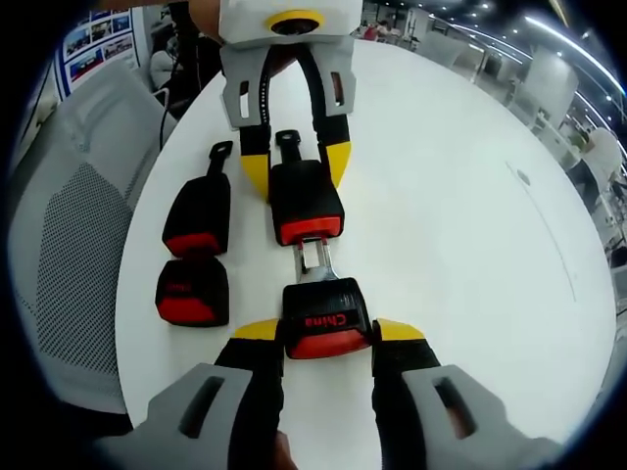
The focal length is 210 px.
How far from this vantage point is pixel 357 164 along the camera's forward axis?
0.707ft

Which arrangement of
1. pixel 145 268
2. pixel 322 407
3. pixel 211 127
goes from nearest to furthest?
pixel 322 407 < pixel 145 268 < pixel 211 127

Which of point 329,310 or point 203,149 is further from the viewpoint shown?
point 203,149

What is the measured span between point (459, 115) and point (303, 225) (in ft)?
1.632

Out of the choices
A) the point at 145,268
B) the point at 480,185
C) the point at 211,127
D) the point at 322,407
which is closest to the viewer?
the point at 322,407

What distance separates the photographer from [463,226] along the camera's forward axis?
17.8cm

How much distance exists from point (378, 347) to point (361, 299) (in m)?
0.042

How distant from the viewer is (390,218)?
17.8 centimetres

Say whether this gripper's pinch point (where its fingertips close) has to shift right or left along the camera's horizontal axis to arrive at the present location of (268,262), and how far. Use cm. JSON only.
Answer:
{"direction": "left", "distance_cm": 4.2}

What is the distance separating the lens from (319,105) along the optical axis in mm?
135

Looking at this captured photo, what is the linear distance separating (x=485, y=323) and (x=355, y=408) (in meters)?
0.129

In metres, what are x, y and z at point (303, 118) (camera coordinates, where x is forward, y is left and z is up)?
(0.269, 0.023, 0.168)

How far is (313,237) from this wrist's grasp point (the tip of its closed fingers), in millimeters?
66

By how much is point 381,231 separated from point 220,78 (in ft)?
2.037

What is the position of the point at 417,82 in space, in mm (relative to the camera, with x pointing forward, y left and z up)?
(445, -293, 454)

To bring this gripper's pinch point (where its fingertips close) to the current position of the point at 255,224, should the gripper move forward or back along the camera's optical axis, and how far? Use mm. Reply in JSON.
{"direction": "forward", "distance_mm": 45}

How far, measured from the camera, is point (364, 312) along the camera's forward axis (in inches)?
4.56

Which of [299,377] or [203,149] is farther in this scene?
[203,149]

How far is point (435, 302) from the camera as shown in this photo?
0.454 ft

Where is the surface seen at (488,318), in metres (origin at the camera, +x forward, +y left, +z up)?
(0.127, -0.149, -0.074)

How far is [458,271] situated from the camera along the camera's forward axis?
0.497 feet

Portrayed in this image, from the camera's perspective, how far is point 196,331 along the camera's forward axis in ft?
0.396

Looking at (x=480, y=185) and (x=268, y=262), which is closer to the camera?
(x=268, y=262)

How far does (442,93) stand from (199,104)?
2.094ft

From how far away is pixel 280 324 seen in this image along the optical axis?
0.099m

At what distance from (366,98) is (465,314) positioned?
38.1 centimetres

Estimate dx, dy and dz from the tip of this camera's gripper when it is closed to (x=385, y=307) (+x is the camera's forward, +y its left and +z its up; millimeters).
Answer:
(11, -43, 10)
